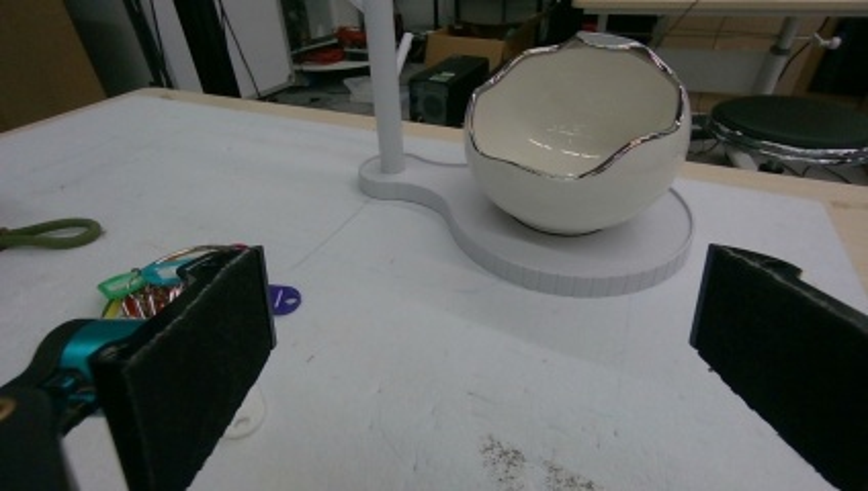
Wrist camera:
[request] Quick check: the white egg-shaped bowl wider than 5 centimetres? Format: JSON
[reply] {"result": true}
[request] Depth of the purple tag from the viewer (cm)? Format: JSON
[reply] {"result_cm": 26.6}
